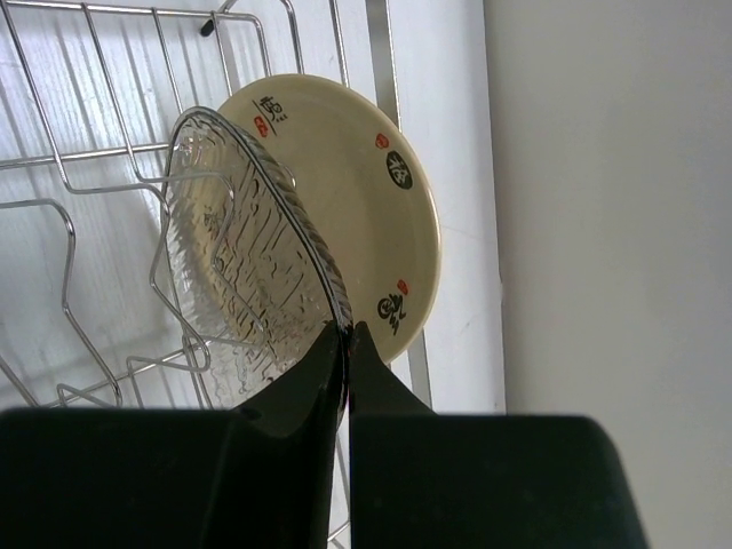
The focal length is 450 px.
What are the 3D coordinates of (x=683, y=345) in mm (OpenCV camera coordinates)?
(290, 59, 406)

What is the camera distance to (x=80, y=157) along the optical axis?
22.2 centimetres

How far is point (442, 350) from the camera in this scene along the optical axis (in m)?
0.461

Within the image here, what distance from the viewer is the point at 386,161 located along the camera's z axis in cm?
19.5

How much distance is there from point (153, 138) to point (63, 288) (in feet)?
0.303

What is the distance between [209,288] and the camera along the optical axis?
211mm

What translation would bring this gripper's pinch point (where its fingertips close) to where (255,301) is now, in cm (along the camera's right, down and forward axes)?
(-3.9, -0.8, 3.2)

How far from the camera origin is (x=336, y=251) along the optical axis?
8.76 inches

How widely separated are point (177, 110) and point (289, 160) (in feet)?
0.286

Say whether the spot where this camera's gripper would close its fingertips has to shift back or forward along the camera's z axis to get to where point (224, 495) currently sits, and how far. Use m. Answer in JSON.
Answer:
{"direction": "back", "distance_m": 0.117}

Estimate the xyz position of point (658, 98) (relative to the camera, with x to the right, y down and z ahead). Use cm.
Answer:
(23.7, -14.8, 35.9)

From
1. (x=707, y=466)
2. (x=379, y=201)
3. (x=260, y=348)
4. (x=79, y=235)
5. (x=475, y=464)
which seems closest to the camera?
(x=475, y=464)

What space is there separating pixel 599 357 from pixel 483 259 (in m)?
0.160

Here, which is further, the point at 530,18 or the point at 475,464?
the point at 530,18

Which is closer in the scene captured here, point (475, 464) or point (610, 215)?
point (475, 464)

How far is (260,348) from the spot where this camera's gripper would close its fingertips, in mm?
54

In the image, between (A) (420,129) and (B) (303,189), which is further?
(A) (420,129)

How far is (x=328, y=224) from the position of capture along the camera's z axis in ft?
0.717

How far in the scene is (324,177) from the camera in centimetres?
21.0

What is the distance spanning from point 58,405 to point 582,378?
48.1 centimetres

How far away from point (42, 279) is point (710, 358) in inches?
19.73

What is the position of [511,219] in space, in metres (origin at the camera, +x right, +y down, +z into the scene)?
(0.161, -0.069, 0.494)

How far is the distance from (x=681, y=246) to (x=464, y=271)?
0.191 metres

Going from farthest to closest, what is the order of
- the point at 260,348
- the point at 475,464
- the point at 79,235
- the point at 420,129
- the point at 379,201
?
the point at 420,129 > the point at 79,235 > the point at 379,201 > the point at 260,348 > the point at 475,464

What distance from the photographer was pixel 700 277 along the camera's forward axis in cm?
37.8

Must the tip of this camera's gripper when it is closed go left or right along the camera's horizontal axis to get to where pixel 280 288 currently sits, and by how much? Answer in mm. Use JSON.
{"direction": "left", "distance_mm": 25}

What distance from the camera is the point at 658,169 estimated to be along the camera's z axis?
375 mm
